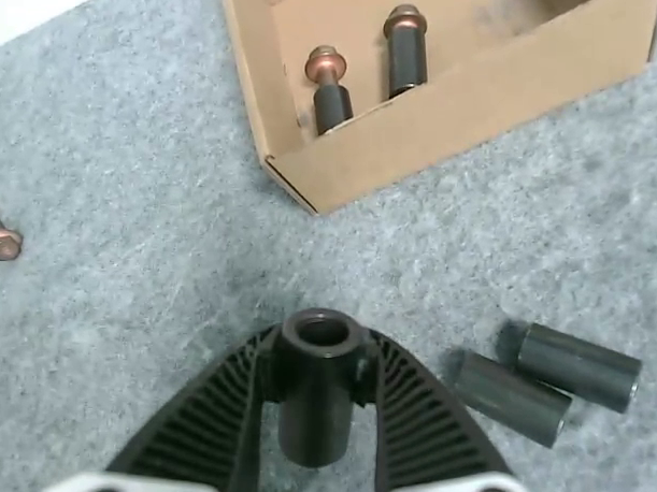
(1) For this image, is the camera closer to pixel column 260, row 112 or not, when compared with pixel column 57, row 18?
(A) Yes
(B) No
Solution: A
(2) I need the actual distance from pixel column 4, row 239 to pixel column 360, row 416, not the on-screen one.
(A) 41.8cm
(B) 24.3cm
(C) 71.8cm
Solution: B
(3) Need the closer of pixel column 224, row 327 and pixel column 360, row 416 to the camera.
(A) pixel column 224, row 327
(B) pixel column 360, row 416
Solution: B
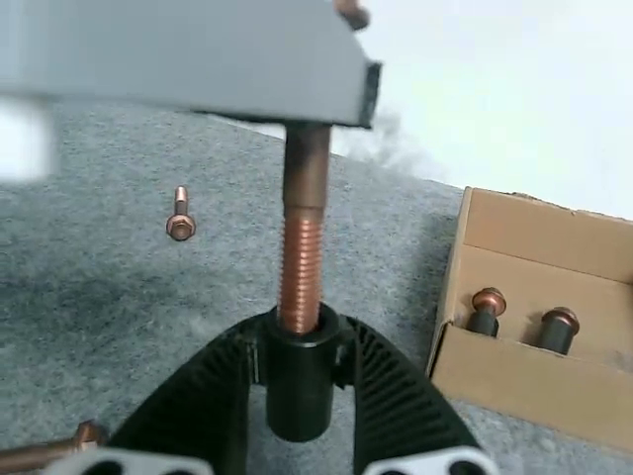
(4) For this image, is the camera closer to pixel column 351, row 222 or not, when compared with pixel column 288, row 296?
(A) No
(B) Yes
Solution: A
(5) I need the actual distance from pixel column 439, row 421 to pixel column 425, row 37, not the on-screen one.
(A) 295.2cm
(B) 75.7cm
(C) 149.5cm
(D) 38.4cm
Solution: D
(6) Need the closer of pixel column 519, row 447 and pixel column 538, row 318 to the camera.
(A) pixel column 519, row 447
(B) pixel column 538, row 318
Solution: A
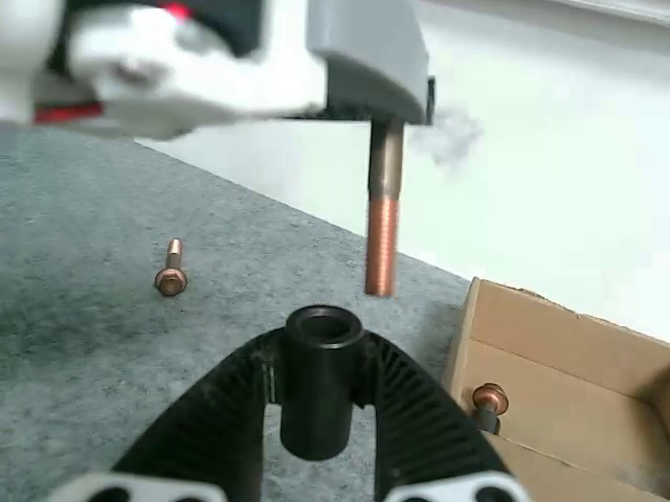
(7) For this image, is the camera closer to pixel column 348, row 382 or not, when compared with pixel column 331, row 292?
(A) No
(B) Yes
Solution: B
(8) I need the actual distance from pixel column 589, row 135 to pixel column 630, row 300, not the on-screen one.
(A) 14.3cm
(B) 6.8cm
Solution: A
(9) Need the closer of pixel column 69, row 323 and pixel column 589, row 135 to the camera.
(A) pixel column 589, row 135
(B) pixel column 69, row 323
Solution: B
